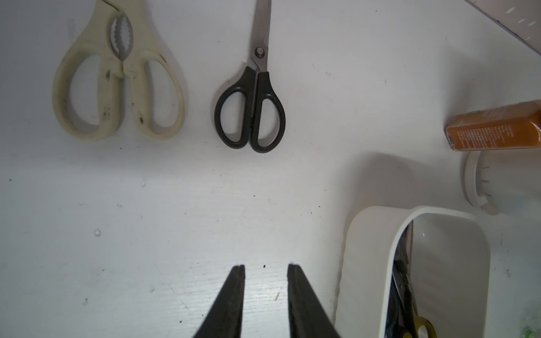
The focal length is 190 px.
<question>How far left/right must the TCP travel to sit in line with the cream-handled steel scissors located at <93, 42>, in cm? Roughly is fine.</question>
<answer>left by 13 cm</answer>
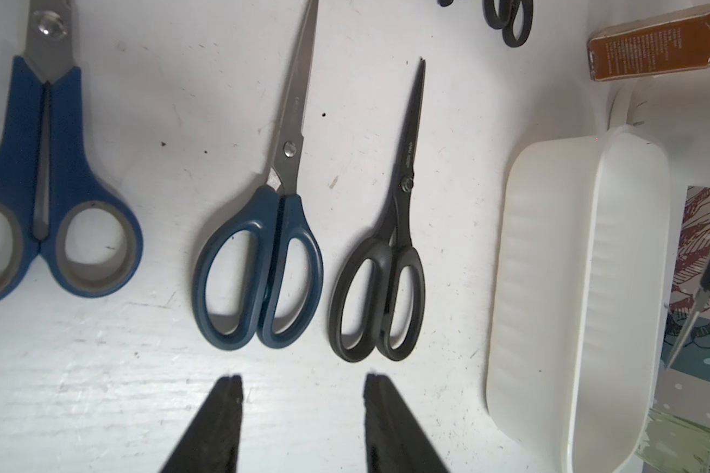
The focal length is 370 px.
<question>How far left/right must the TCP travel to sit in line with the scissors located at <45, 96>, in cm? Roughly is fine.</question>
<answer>left by 9 cm</answer>
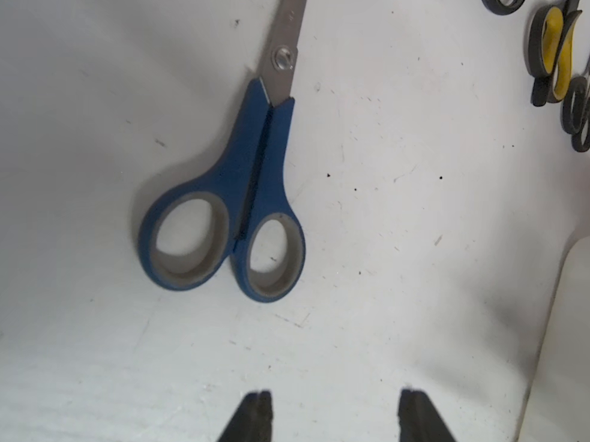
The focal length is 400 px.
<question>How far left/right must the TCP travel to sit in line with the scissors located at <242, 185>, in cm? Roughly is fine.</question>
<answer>left by 4 cm</answer>
